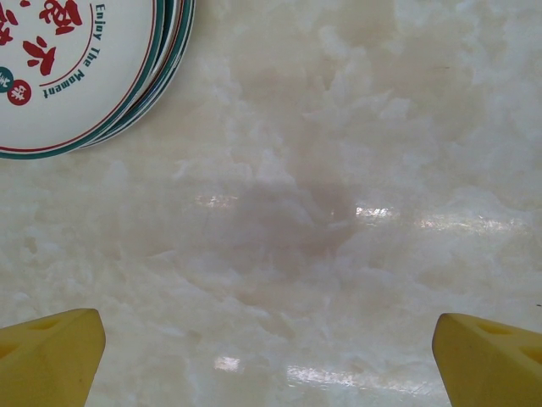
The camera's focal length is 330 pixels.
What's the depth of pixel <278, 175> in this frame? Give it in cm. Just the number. 23.3
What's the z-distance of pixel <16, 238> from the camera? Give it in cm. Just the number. 26.0
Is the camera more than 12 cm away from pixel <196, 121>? yes
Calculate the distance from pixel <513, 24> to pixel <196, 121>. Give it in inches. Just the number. 8.4
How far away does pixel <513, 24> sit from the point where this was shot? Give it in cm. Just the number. 20.7
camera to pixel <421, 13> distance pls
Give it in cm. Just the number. 21.2
